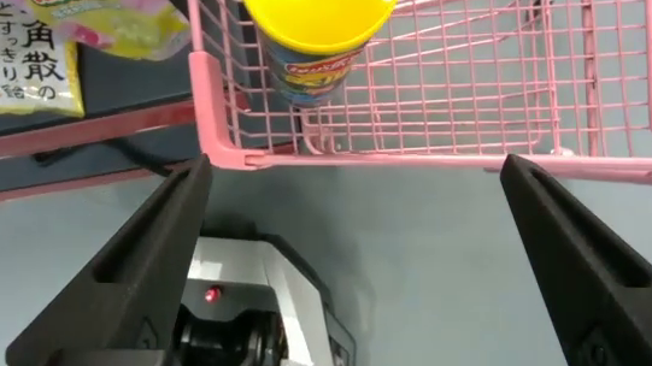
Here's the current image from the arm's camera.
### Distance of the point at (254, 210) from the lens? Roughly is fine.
1.03m

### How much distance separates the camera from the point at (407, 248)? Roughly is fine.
1.02m

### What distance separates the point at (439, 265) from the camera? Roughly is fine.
1.01m

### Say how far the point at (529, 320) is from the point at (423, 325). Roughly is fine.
0.27m

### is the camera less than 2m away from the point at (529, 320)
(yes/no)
Yes

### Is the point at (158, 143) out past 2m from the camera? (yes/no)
No

